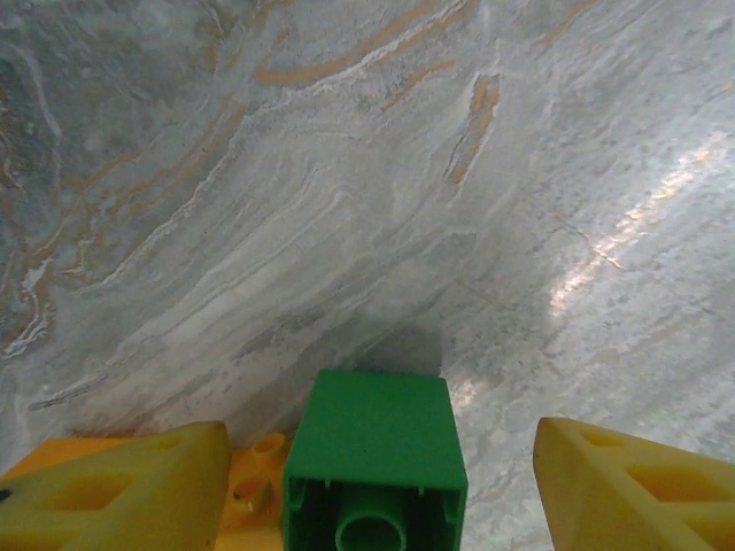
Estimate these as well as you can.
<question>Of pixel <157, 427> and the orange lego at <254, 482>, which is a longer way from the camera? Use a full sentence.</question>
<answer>Checking pixel <157, 427> against the orange lego at <254, 482>, the farther from the camera turns out to be pixel <157, 427>.</answer>
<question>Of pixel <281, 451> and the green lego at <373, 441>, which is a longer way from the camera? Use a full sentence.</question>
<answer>Checking pixel <281, 451> against the green lego at <373, 441>, the farther from the camera turns out to be pixel <281, 451>.</answer>
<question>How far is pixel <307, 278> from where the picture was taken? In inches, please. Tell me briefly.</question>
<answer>The range from the camera to pixel <307, 278> is 4.4 inches.</answer>
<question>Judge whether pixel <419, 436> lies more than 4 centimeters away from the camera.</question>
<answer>yes</answer>
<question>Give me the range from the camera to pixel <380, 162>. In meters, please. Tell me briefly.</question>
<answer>The camera sees pixel <380, 162> at a depth of 0.103 meters.</answer>
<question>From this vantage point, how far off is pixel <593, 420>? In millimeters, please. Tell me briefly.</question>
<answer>In camera coordinates, pixel <593, 420> has a depth of 117 millimeters.</answer>
